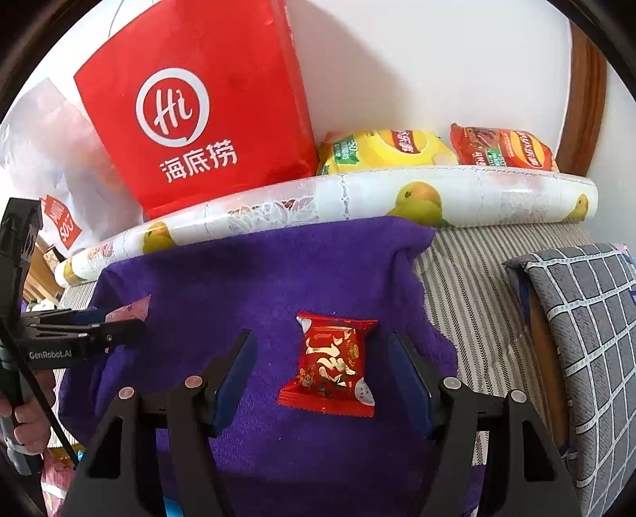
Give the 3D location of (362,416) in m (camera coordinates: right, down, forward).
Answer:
(0.023, 0.084, 0.122)

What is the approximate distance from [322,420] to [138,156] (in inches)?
11.79

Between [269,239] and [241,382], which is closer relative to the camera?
[241,382]

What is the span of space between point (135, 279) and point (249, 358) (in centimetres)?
22.0

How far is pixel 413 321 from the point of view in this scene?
135 millimetres

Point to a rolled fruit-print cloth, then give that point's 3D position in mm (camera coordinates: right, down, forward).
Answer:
(357, 195), at (28, -59, 186)

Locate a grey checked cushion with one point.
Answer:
[588, 318]

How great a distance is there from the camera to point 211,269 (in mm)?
211

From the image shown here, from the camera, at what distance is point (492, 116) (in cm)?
24.7

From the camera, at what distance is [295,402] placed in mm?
128

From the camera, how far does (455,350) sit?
11.9 centimetres

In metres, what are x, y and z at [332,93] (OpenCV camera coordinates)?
(0.012, -0.224, 0.252)

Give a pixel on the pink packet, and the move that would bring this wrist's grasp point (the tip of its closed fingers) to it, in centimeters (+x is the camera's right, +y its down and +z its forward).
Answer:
(132, 308), offset (-16.5, -0.4, 3.4)

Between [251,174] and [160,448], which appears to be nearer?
[160,448]

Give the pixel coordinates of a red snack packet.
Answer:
(332, 365)

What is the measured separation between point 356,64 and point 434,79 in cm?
10.6

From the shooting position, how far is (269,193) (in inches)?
7.62

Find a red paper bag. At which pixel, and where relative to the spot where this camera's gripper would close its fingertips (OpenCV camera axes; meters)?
(207,107), offset (-0.101, -0.178, 0.032)

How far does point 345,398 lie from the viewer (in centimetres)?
12.5

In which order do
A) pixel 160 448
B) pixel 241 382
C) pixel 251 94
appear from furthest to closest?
pixel 251 94, pixel 160 448, pixel 241 382

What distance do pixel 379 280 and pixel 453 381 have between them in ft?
0.333

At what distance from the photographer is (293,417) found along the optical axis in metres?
0.133
